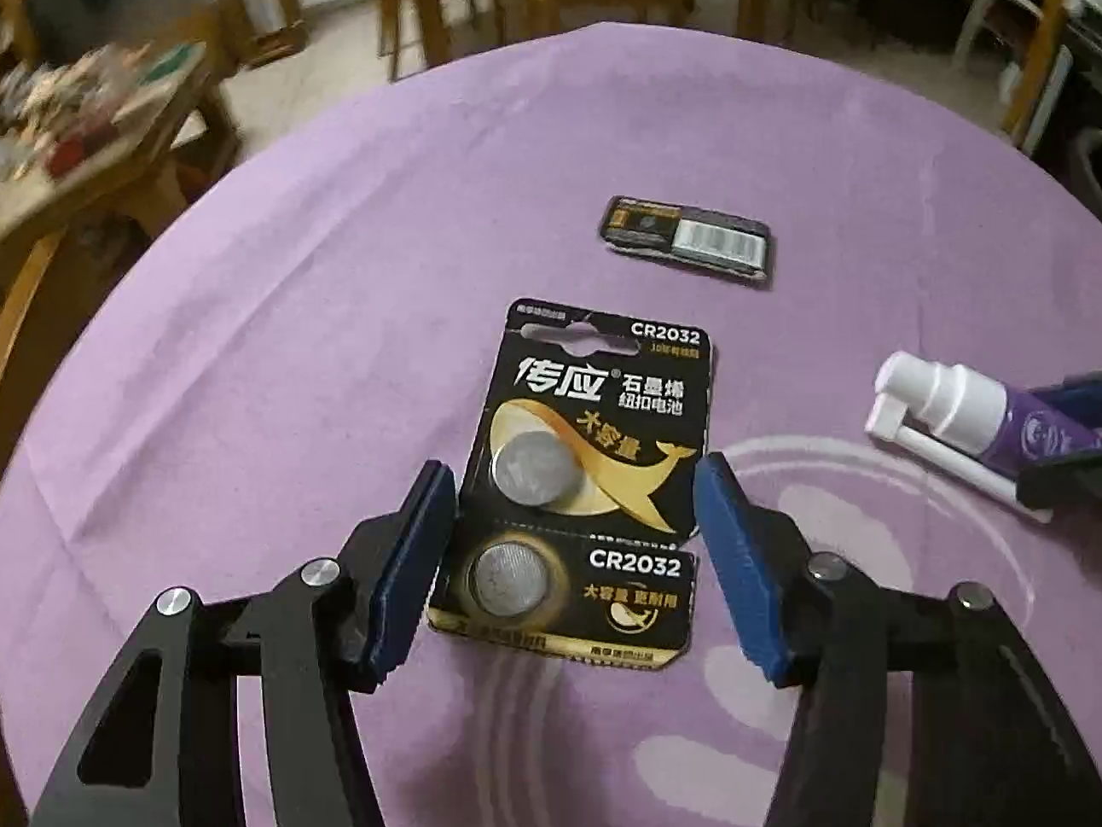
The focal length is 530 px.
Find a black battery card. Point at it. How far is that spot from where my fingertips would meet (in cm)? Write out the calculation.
Where the fingertips would meet: pixel (573, 483), depth: about 13.1 cm
Black battery card: pixel (722, 242), depth: about 17.0 cm
Ahead = object depth - fingertip depth = 17.0 - 13.1 = 3.9 cm
Right of the fingertips: about 4.9 cm
Down from the fingertips: about -6.9 cm
Straight-line distance = sqrt(ahead^2 + right^2 + down^2) = sqrt(3.9^2 + 4.9^2 + (-6.9)^2) = 9.3 cm
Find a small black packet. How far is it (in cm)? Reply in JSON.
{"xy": [570, 567], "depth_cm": 11.1}
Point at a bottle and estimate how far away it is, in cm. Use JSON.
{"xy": [1006, 428], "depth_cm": 10.4}
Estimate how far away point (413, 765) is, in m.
0.083
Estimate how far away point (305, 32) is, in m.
2.375
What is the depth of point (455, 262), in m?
0.171
